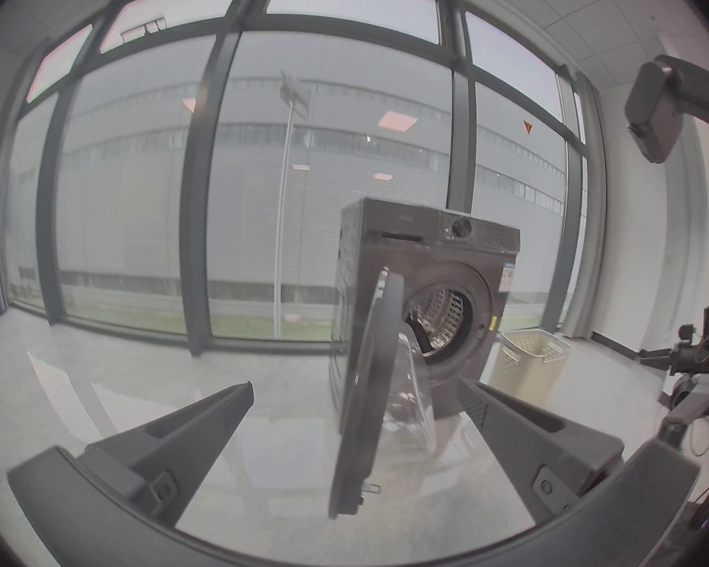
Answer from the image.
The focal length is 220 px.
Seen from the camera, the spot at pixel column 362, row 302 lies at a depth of 0.575m.
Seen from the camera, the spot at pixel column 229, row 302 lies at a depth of 1.133m.
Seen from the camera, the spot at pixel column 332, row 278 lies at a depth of 1.222m.
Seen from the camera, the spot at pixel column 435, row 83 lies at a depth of 1.025m.
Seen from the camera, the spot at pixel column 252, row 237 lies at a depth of 1.071m.
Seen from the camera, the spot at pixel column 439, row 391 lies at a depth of 0.745m.
